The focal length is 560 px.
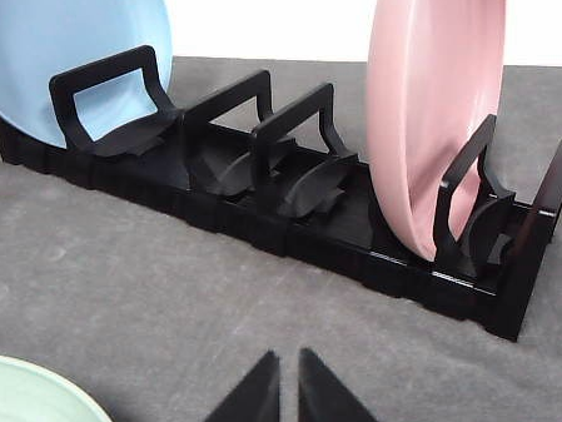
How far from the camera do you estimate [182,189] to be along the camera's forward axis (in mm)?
381

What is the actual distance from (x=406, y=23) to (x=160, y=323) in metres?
0.191

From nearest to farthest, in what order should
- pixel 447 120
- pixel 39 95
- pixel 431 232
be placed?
pixel 431 232 < pixel 447 120 < pixel 39 95

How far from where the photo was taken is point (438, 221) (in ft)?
0.982

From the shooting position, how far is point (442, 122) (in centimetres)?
38.0

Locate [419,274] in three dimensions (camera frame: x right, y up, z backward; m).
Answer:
(0.076, -0.035, -0.309)

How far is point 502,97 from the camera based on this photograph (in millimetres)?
607

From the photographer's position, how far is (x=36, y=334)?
29.4 centimetres

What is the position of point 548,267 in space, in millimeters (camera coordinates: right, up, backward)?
(167, -35, -351)

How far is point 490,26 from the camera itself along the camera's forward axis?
38.1 centimetres

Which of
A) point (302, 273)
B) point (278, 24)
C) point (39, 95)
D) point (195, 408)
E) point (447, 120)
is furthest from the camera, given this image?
point (278, 24)

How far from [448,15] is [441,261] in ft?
0.506

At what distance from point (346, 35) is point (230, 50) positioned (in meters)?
0.142

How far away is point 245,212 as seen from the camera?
0.356 meters

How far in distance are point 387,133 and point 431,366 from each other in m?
0.118

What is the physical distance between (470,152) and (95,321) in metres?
0.225

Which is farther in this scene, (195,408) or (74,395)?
(195,408)

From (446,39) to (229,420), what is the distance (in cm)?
32.0

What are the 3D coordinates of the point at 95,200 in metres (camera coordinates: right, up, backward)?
(-0.133, 0.007, -0.410)

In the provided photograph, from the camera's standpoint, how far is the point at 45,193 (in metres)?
0.417

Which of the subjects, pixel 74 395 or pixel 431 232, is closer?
pixel 74 395

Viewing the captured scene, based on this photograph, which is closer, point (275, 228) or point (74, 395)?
point (74, 395)

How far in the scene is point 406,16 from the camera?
0.234m
